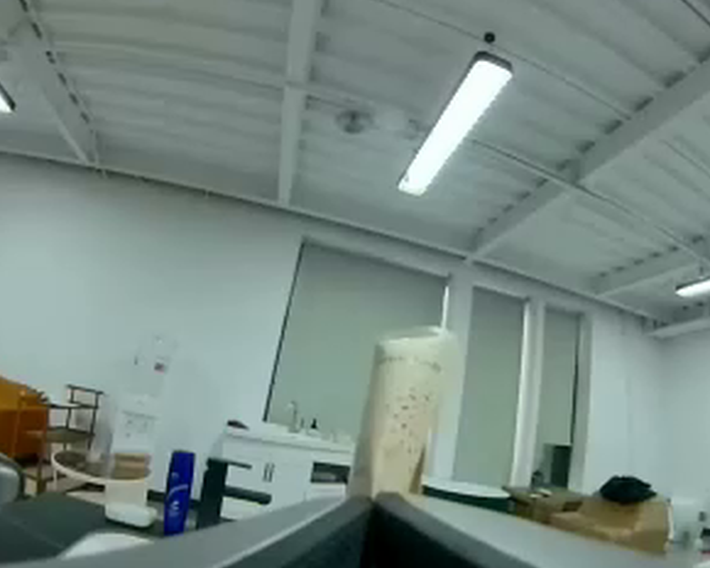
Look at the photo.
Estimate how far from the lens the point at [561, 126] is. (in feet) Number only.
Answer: 6.9
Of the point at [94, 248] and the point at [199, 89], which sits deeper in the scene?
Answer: point at [94, 248]
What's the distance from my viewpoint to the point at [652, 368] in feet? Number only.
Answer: 13.4
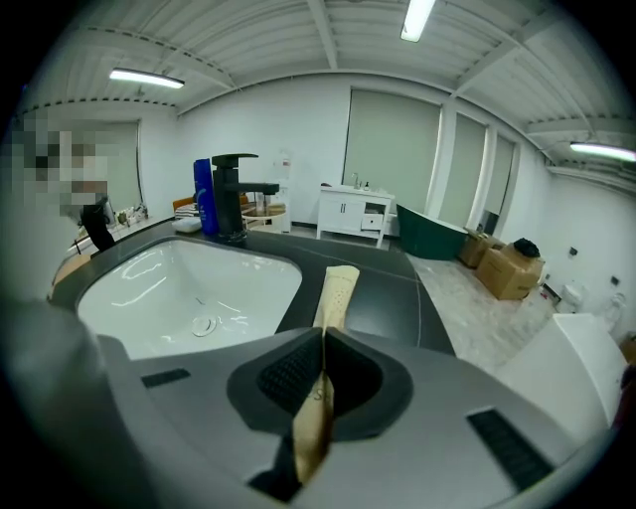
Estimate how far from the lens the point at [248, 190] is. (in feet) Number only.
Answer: 0.8
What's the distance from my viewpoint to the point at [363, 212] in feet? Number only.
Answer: 6.8
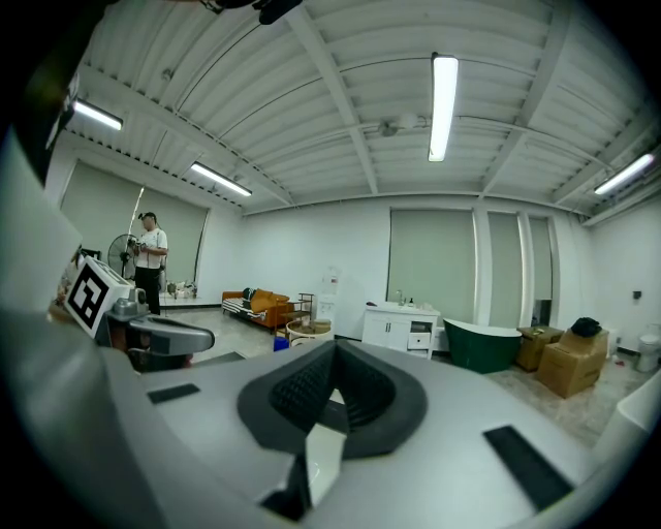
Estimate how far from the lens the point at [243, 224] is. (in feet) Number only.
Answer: 14.3
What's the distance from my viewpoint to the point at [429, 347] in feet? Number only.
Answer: 5.9
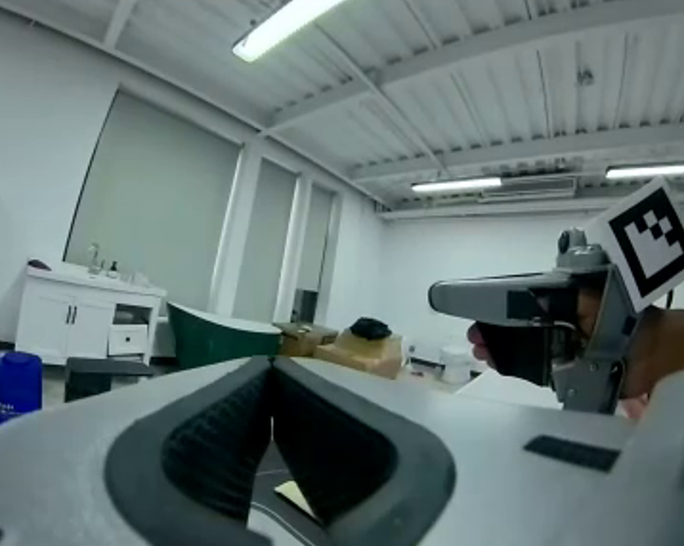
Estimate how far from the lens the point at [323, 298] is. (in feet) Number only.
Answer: 15.3
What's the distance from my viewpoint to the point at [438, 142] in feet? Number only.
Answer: 11.0
